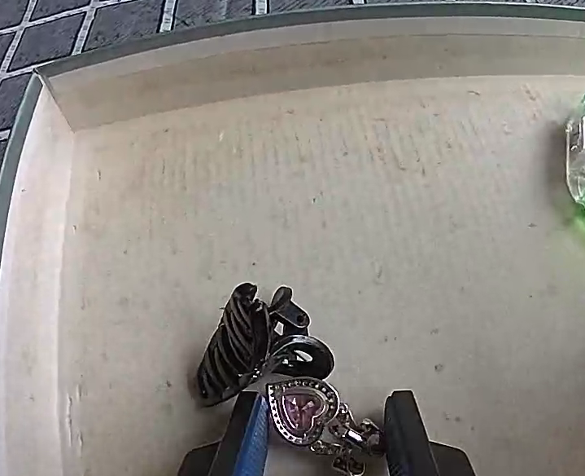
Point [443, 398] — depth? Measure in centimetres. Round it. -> That's 13 centimetres.
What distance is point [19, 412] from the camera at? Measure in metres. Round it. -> Around 0.12 metres.
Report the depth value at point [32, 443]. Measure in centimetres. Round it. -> The depth is 12 centimetres.
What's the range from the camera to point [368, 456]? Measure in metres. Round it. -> The camera is 0.12 metres from point [368, 456].
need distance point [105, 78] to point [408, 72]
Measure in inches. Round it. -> It comes to 4 inches.
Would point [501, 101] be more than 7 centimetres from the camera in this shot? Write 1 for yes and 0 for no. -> 1
